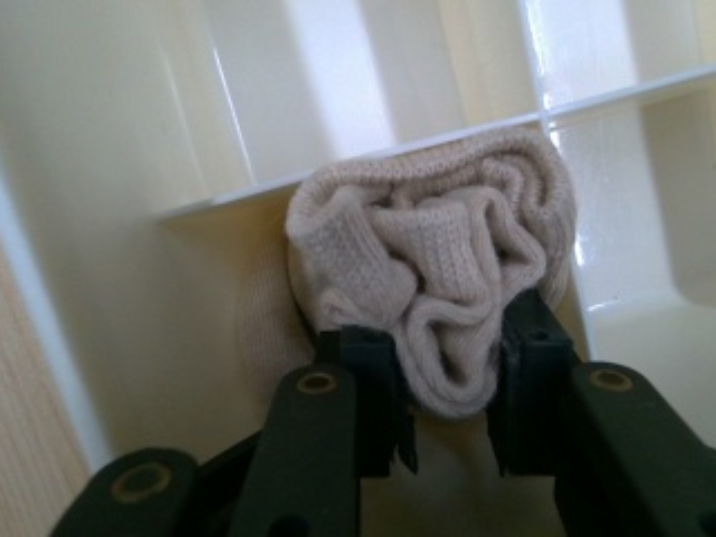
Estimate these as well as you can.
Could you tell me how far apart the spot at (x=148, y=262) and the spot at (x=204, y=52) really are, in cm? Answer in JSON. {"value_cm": 5.5}
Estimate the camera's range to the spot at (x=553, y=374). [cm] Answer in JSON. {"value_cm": 7.0}
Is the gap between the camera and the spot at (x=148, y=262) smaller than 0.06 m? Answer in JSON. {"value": false}
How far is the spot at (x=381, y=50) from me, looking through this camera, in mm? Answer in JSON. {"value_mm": 121}
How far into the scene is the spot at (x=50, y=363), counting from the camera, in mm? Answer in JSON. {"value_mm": 133}
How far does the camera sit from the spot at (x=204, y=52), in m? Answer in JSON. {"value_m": 0.121}
